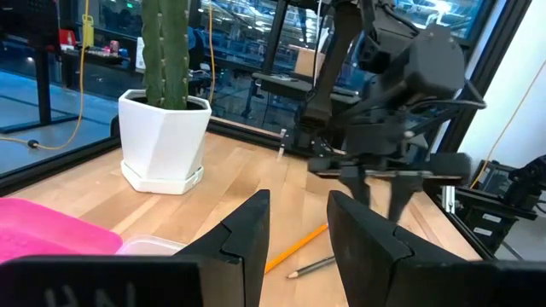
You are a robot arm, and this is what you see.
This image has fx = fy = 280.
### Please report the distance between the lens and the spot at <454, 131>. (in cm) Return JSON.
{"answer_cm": 69.0}

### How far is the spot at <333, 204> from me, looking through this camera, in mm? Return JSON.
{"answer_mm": 95}

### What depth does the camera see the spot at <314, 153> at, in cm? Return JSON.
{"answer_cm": 77.2}

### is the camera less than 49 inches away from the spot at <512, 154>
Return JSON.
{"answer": false}

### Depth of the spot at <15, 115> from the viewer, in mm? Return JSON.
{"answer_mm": 2750}

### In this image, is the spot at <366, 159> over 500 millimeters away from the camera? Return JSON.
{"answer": false}

